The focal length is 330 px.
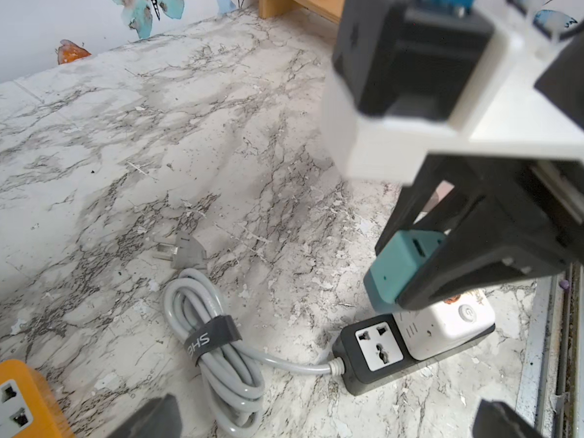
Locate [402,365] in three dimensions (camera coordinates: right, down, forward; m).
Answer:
(0.094, 0.116, 0.268)

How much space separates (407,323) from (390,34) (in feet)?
0.798

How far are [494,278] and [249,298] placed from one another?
0.234 meters

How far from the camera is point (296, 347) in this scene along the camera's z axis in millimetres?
301

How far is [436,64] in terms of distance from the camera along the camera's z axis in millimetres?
74

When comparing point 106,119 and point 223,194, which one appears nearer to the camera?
point 223,194

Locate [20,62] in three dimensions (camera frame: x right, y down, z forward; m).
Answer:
(-0.361, -0.197, 0.491)

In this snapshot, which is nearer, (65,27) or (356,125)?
(356,125)

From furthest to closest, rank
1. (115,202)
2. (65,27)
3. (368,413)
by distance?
(65,27) > (115,202) > (368,413)

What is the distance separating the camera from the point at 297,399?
27.4 cm

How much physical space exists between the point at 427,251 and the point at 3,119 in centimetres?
50.6

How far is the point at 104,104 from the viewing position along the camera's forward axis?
47.6 centimetres

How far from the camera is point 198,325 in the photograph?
10.96 inches

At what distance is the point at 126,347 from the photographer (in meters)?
0.287

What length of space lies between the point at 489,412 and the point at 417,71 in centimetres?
8.2

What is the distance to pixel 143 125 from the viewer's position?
0.458 meters

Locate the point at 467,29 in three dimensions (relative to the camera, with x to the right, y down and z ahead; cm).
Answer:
(3.9, -3.9, 7.1)

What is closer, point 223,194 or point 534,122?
point 534,122

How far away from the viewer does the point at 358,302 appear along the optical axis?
0.335 m

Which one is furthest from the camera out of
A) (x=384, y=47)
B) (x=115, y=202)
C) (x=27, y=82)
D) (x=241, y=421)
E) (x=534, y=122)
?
(x=27, y=82)

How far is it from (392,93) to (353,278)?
291mm

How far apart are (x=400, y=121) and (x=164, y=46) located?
61.3 centimetres

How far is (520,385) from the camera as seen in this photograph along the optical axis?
0.300 m
